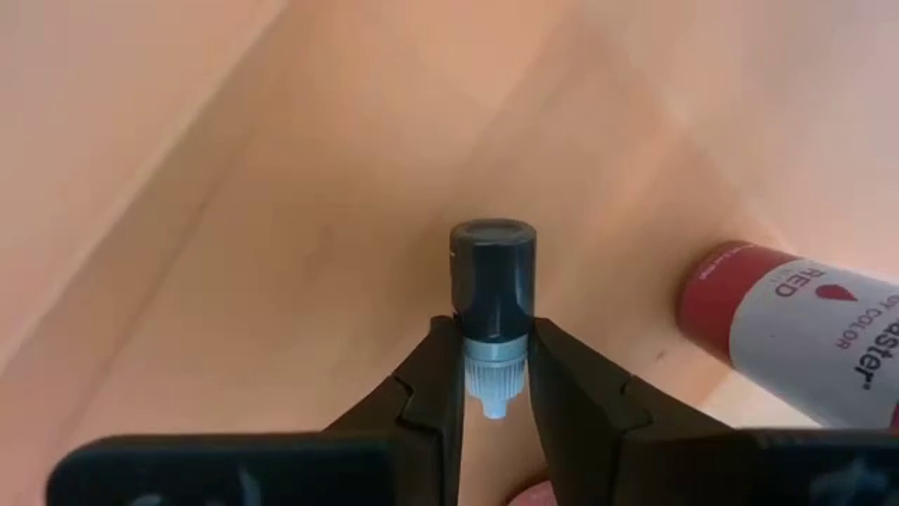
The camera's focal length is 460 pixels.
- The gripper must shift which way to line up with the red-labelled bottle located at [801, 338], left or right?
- Right
